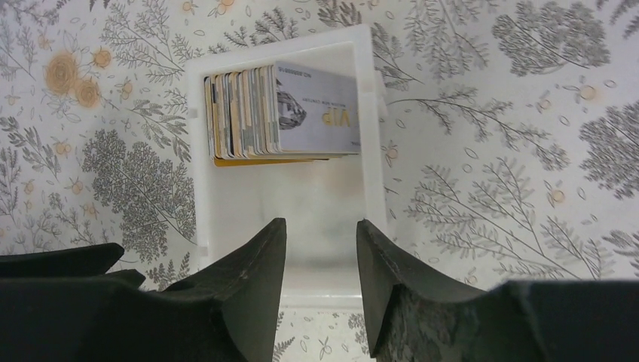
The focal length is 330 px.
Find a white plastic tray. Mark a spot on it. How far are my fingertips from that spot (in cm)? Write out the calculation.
Where the fingertips would meet: at (320, 224), depth ≈ 14.9 cm
White plastic tray: at (325, 194), depth ≈ 26.6 cm
Ahead = object depth - fingertip depth = 26.6 - 14.9 = 11.7 cm
Right of the fingertips ≈ 0.3 cm
Down from the fingertips ≈ -1.1 cm
Distance = √(ahead² + right² + down²) = √(11.7² + 0.3² + (-1.1)²) = 11.8 cm
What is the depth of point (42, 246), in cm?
35.1
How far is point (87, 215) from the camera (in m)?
0.333
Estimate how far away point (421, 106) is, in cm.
24.5
